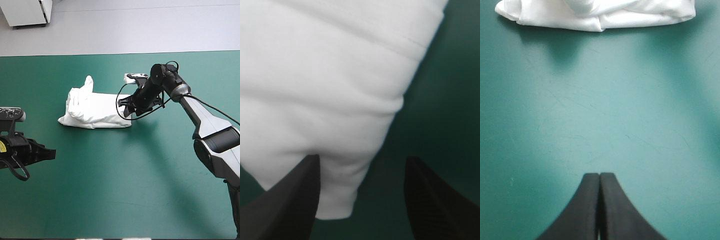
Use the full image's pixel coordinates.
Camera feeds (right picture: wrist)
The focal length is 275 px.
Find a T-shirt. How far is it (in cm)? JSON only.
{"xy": [595, 14], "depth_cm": 36.4}
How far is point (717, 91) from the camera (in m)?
0.391
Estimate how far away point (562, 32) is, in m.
0.363
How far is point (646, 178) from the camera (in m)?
0.346
